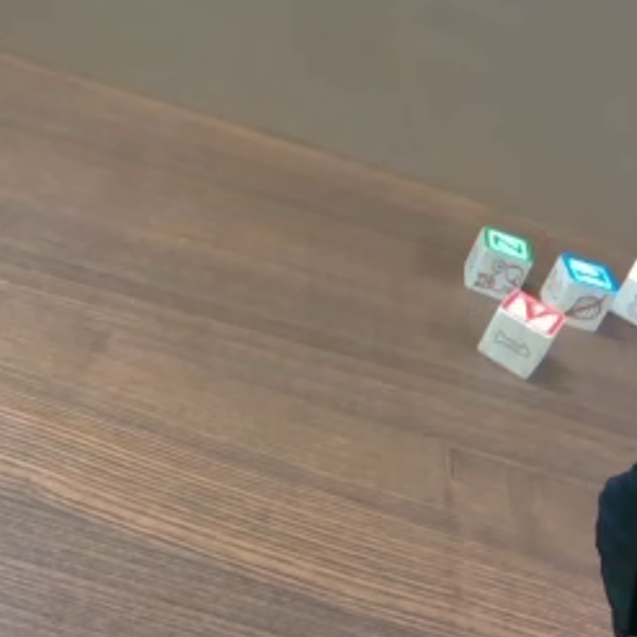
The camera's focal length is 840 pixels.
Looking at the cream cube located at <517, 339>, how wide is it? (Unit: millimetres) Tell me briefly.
It measures about 32 mm.
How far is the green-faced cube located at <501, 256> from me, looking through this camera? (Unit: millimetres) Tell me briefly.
Roughly 494 mm.
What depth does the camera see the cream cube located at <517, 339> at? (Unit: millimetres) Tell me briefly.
Around 436 mm.
